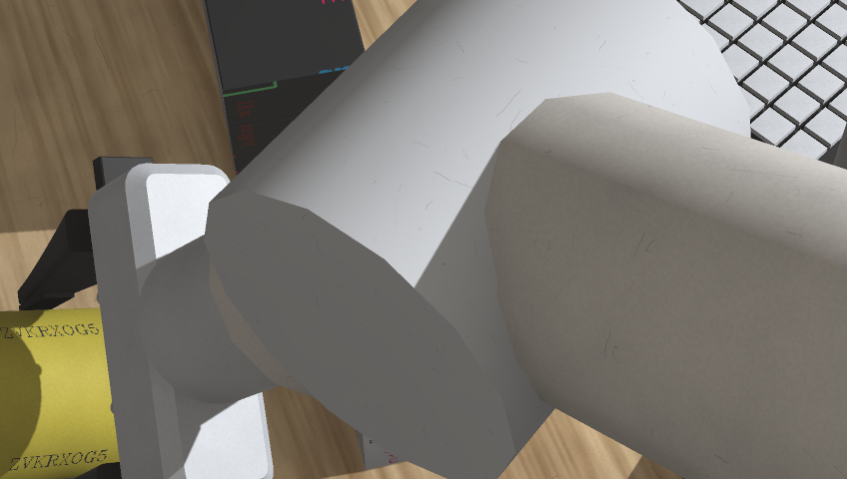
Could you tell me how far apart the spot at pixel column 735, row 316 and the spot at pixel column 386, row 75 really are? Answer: 10.7 cm
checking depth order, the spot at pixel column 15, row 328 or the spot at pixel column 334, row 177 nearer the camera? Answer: the spot at pixel column 334, row 177
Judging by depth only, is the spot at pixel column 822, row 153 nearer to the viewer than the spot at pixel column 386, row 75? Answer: nope
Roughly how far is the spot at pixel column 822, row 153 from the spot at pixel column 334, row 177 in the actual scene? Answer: 50.3 cm
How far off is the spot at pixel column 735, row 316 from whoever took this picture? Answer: 29.3 cm
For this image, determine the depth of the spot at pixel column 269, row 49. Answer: 73.6 cm
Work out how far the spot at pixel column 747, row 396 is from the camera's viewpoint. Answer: 29.1 cm
